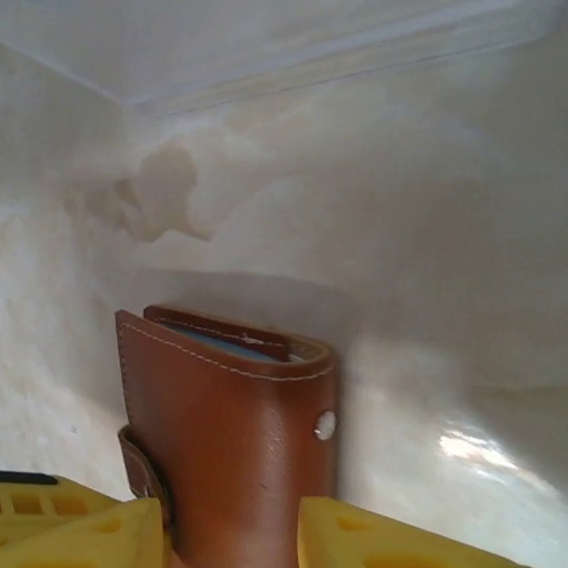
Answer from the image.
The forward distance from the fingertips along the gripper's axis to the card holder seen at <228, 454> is 0.029 meters.
